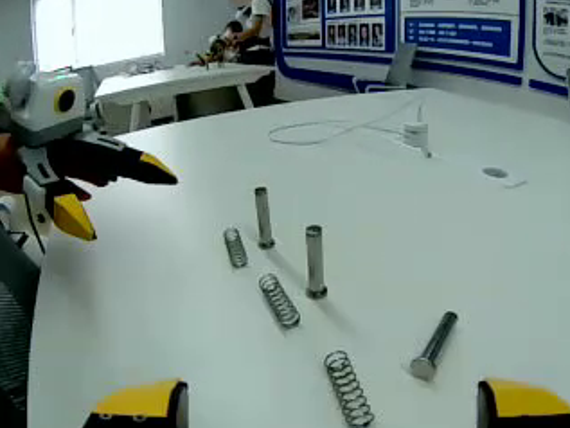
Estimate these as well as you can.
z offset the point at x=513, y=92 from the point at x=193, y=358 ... 178 centimeters
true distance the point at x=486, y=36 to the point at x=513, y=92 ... 43 centimeters
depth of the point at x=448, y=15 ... 228 centimeters
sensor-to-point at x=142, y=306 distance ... 29 centimeters
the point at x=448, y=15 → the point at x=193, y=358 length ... 282 centimeters
